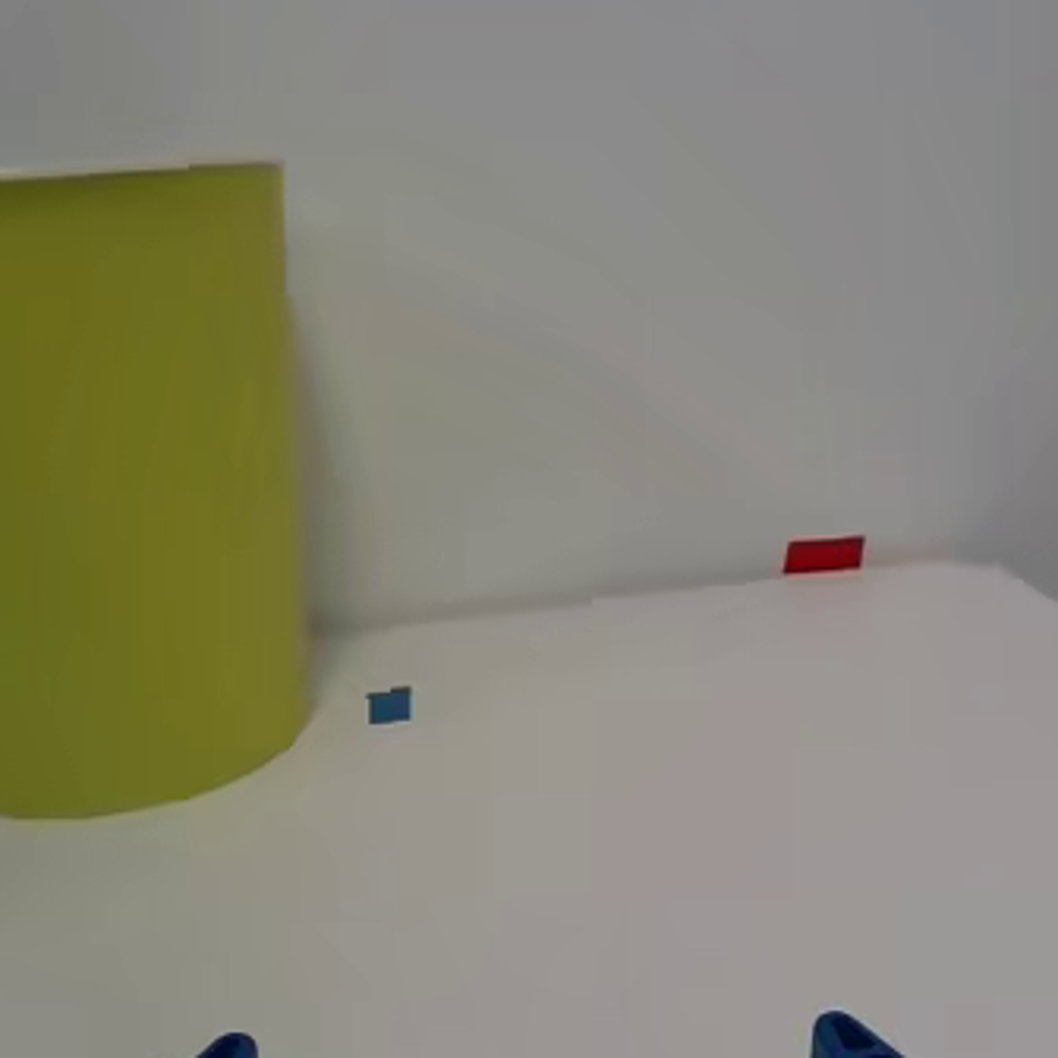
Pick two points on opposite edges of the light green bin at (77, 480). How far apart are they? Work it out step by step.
Actual span ≈ 22.9 cm
Opposite edges: (27, 179), (74, 816)
Span in the image = √((74 − 27)² + (816 − 179)²) = 639 px
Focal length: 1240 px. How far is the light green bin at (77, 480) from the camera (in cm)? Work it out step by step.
Distance = focal length × actual span ÷ span in the image = 1240 × 22.9 ÷ 639 = 44.4 cm
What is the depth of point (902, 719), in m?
0.51
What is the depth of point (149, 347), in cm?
41.2
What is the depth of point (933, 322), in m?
0.63
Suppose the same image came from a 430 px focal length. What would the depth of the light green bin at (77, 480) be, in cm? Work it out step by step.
Distance = focal length × actual span ÷ span in the image = 430 × 22.9 ÷ 639 = 15.4 cm
